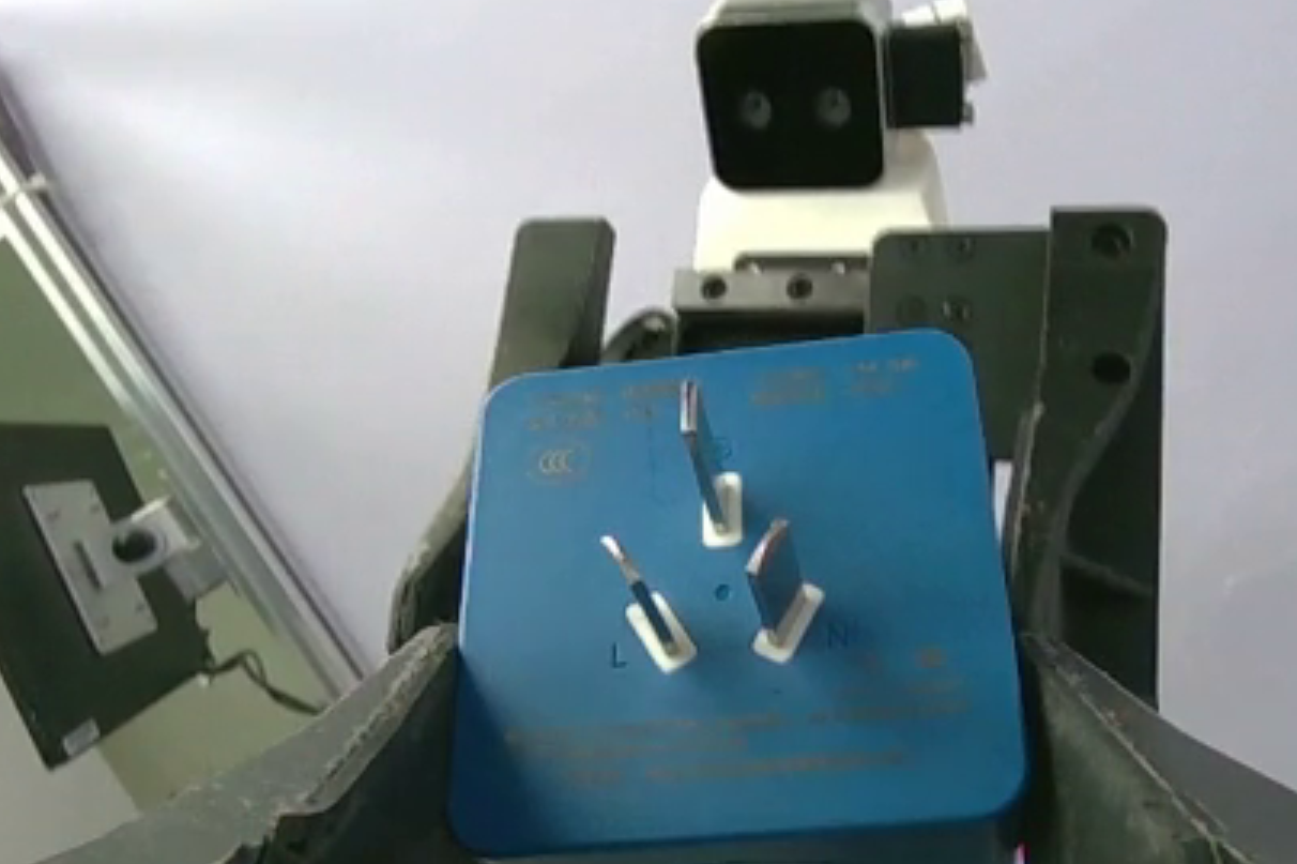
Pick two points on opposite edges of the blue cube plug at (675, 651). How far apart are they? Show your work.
Actual size: about 5.7 cm
Opposite edges: (465, 668), (1009, 626)
Apparent size = sqrt((1009 - 465)^2 + (668 - 626)^2) = 546 px
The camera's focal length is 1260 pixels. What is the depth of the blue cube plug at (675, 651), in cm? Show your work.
Depth = focal length * actual size / apparent size = 1260 * 5.7 / 546 = 13.2 cm
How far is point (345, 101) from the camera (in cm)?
76.7
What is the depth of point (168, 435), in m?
0.809
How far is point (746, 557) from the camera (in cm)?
13.6
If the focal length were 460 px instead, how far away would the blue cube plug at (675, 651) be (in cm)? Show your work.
Depth = focal length * actual size / apparent size = 460 * 5.7 / 546 = 4.8 cm
